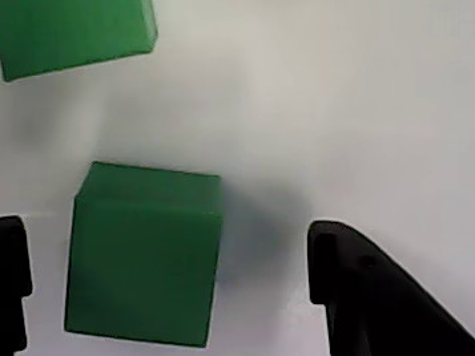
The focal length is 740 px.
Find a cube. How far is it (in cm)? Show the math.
Pixel: (147, 227)
Opposite edges: (70, 246), (216, 262)
Size in the image = √((216 − 70)² + (262 − 246)²) = 147 px
True size ≈ 2.0 cm
Depth = focal length × true size / size in the image = 740 × 2.0 / 147 = 10.1 cm
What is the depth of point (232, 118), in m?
0.112
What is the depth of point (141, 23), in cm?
9.0
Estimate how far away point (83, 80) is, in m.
0.112
